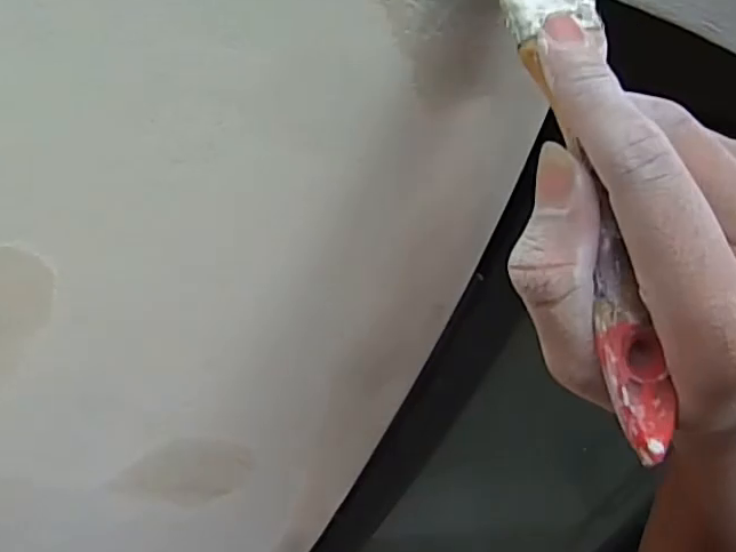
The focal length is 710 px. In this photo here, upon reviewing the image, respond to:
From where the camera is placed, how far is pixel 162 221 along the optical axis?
0.236m

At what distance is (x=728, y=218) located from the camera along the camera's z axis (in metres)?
0.148

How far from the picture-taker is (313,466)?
14.13 inches

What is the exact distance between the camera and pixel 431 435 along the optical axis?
1.538 feet

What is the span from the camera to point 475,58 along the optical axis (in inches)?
8.92

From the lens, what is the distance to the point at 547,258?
16.6 centimetres

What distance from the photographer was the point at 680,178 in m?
0.147

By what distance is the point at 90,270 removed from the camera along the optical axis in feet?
0.788

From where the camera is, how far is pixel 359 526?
0.548 metres
